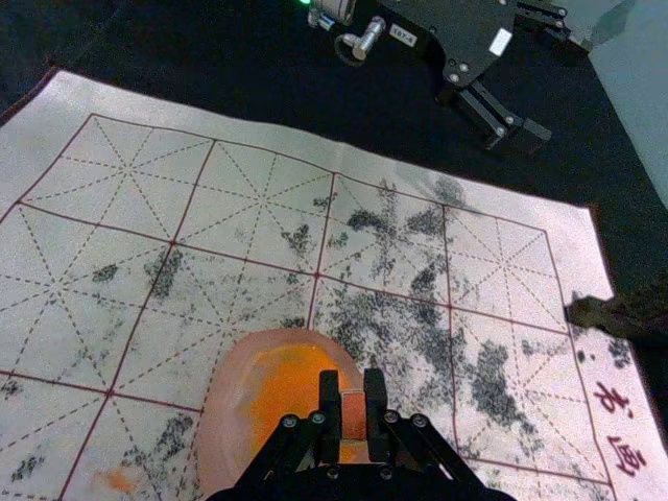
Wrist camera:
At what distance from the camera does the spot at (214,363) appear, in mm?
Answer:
It's 237 millimetres away.
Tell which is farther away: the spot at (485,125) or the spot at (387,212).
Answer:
That's the spot at (387,212).
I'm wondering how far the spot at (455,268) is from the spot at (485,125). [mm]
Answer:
Estimated: 114 millimetres.
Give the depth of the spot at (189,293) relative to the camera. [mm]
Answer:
The spot at (189,293) sits about 256 millimetres away.
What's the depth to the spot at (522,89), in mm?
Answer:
Roughly 498 millimetres.
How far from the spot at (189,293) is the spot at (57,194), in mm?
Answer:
They're about 116 millimetres apart.
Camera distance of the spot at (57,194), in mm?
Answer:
That's 274 millimetres.
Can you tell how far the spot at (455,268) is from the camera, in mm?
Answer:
318 millimetres from the camera.
